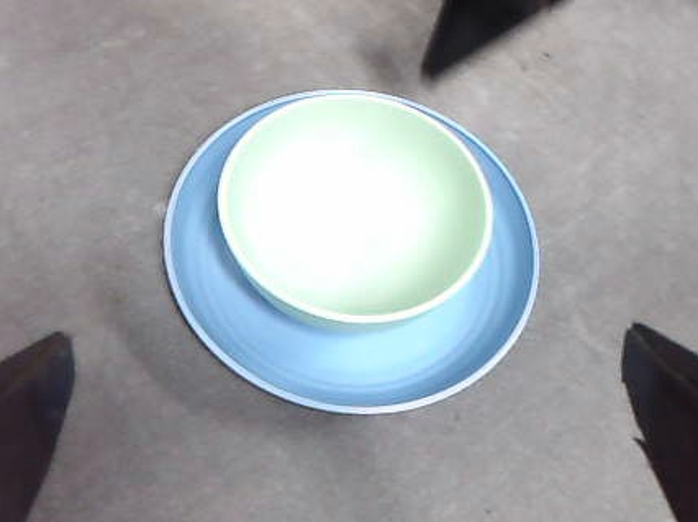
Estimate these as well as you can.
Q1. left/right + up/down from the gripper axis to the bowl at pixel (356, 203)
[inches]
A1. right by 0.1 inches and down by 3.9 inches

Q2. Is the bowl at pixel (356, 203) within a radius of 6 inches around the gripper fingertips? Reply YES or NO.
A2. NO

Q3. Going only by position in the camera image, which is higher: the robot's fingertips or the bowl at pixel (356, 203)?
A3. the bowl at pixel (356, 203)

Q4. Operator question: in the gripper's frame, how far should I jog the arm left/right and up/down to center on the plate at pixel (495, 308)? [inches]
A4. right by 3.0 inches and down by 5.4 inches

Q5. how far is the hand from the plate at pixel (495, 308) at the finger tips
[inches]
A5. 11.4 inches

